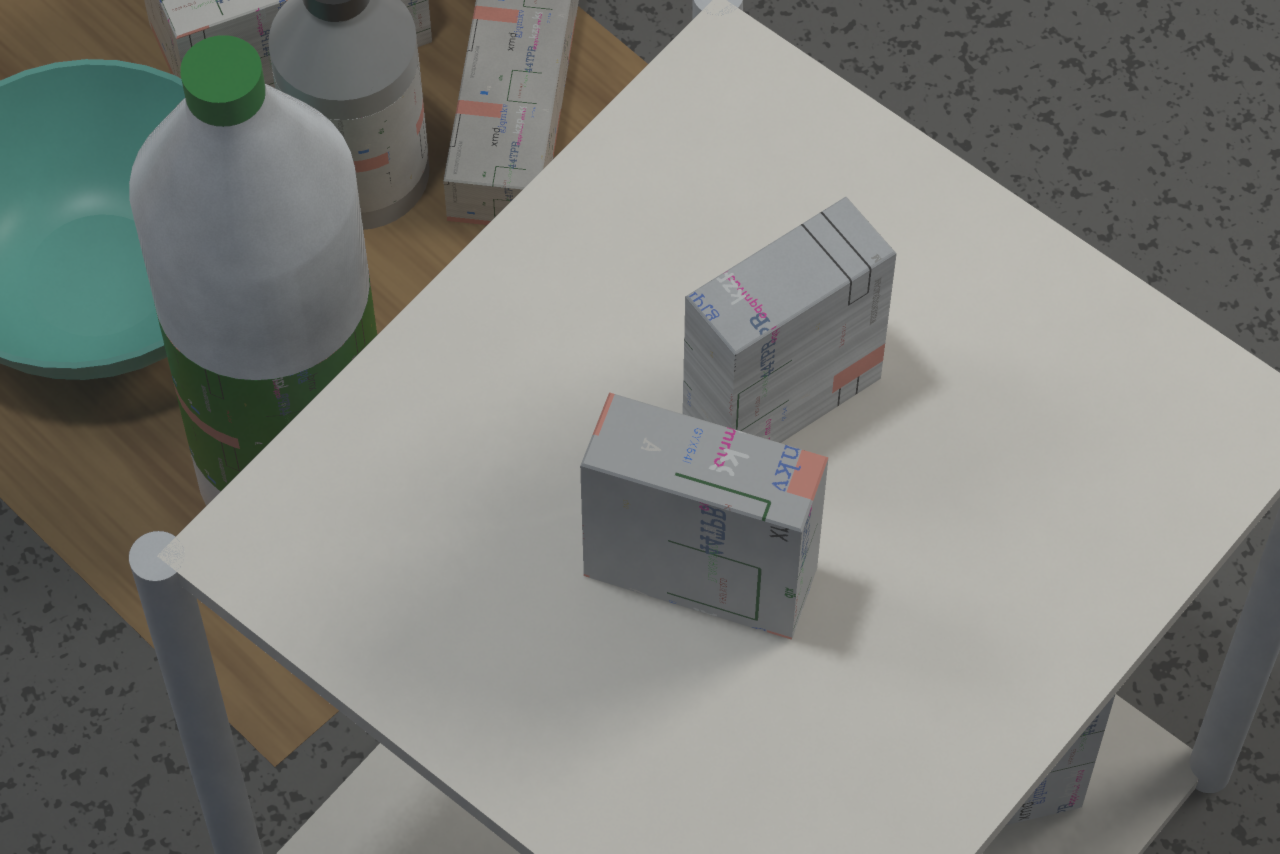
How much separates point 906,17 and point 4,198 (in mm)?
437

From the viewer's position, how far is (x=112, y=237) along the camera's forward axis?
62.82 inches

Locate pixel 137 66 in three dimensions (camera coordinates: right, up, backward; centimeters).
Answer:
(-22.9, 16.5, -157.3)

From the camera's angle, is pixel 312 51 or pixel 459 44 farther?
pixel 459 44

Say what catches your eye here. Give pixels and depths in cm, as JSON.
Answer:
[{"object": "box", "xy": [790, 327], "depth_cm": 111.7}, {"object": "bowl", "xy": [76, 218], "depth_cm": 160.0}]

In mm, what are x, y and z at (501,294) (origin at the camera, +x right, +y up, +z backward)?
(-49, 47, -1215)

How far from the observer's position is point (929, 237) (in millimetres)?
1227

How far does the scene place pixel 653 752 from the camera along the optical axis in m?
1.132

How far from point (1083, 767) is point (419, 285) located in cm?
39.1

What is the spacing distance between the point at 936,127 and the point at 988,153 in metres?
0.028

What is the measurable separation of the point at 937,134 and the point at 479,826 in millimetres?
411

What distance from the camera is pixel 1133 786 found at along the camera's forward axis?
57.40 inches

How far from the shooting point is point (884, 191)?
1236mm

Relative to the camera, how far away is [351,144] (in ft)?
5.048

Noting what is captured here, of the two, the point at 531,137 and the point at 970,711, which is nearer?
the point at 970,711

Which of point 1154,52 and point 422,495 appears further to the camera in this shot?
point 1154,52

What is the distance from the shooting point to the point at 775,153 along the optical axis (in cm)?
124.4

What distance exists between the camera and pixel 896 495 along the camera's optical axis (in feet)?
3.863
